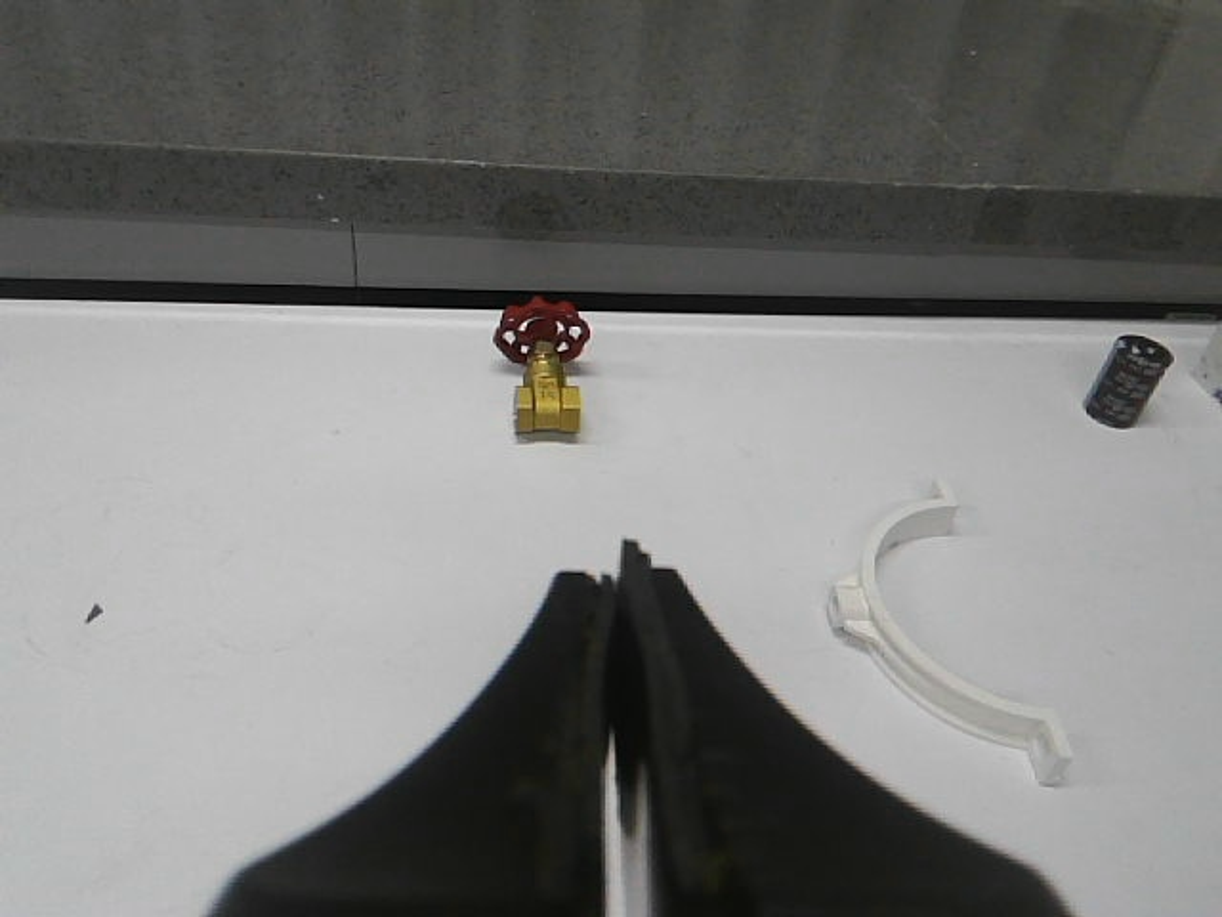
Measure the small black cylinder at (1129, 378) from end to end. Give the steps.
Physical size ≈ 5.4 cm
Edges: (1106, 425), (1150, 338)
Size in pixels = sqrt((1150 - 1106)^2 + (425 - 338)^2) = 97 px
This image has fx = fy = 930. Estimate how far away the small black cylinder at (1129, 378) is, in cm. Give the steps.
Depth = focal length * physical size / size in pixels = 930 * 5.4 / 97 = 51.8 cm
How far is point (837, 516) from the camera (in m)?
0.465
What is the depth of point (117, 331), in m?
0.526
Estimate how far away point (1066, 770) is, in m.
0.365
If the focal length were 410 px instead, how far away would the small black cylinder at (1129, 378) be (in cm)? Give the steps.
Depth = focal length * physical size / size in pixels = 410 * 5.4 / 97 = 22.8 cm
